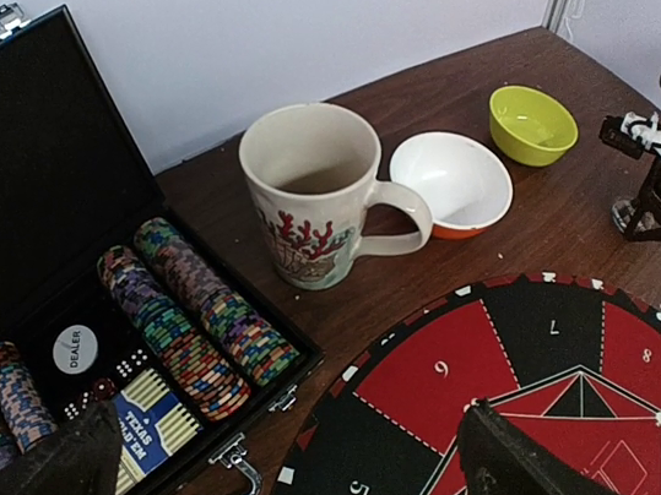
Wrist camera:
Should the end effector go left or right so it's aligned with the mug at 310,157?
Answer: Right!
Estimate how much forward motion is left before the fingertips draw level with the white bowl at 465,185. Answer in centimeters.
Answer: 30.2 cm more.
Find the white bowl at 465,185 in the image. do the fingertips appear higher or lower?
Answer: In the image, the fingertips appear lower than the white bowl at 465,185.
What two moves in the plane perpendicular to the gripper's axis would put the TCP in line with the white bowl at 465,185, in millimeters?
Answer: Move 173 mm right and 42 mm down.
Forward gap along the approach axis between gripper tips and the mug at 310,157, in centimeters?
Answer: Roughly 25.0 cm.
